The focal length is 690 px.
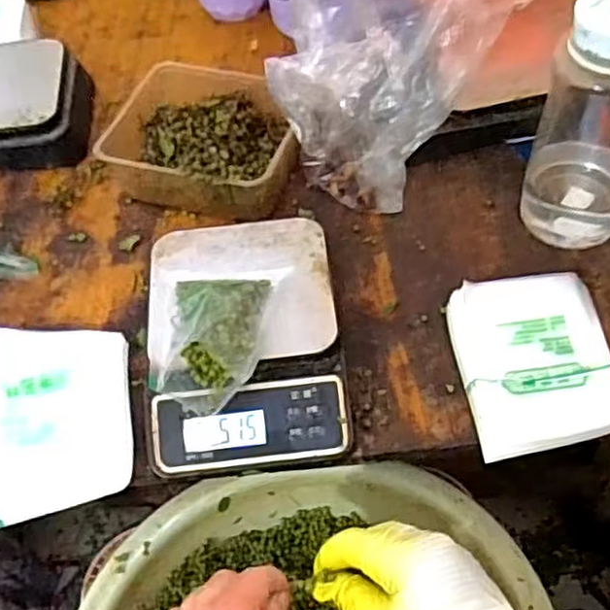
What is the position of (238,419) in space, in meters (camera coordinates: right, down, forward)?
(-0.049, 0.087, 0.523)

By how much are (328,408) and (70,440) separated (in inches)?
7.92

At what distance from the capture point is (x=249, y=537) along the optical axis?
64.5 cm

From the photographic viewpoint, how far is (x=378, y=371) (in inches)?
22.16

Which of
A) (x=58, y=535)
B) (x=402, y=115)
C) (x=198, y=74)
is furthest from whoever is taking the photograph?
(x=58, y=535)

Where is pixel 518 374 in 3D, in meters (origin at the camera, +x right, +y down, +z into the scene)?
(0.167, 0.055, 0.527)

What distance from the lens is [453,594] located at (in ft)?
1.173

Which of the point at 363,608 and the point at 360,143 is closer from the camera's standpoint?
the point at 363,608

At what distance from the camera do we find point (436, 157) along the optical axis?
27.73 inches

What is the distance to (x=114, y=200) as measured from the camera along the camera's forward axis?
724 millimetres

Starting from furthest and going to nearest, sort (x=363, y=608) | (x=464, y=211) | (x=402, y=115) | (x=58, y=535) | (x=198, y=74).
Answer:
1. (x=58, y=535)
2. (x=198, y=74)
3. (x=464, y=211)
4. (x=402, y=115)
5. (x=363, y=608)

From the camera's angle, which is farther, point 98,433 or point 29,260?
point 29,260

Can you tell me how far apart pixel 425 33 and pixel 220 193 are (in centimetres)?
22.2

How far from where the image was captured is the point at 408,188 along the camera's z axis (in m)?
0.688

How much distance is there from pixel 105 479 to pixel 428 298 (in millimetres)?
302

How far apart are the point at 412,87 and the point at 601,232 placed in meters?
0.217

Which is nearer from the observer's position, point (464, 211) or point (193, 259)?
point (193, 259)

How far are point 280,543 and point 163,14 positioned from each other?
0.648 m

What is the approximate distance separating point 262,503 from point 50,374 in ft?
0.705

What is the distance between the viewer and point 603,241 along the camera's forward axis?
0.625 m

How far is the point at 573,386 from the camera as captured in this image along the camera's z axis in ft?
1.679

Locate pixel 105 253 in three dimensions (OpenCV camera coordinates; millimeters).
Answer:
(-182, -45, 673)

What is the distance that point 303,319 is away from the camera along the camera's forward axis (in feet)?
1.769
